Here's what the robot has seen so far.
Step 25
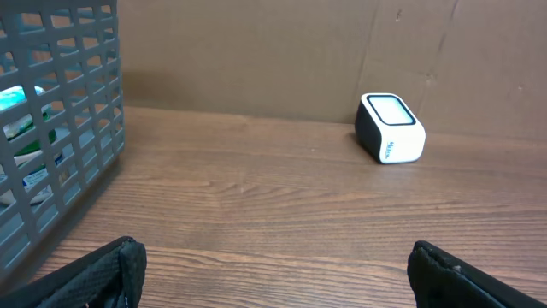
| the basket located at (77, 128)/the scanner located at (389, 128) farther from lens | the scanner |
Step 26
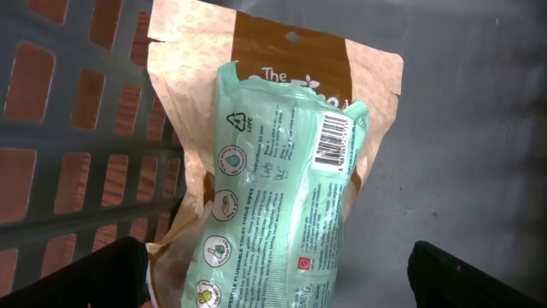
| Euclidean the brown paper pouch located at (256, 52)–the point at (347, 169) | 8 cm |
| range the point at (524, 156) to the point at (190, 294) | 21 cm |
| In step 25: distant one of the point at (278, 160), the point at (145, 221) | the point at (278, 160) |
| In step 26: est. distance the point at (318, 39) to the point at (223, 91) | 8 cm |
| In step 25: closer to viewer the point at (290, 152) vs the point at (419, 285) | the point at (419, 285) |
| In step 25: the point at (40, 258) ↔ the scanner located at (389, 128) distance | 49 cm |
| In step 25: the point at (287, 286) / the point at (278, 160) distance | 23 cm |
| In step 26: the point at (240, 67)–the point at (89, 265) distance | 11 cm |
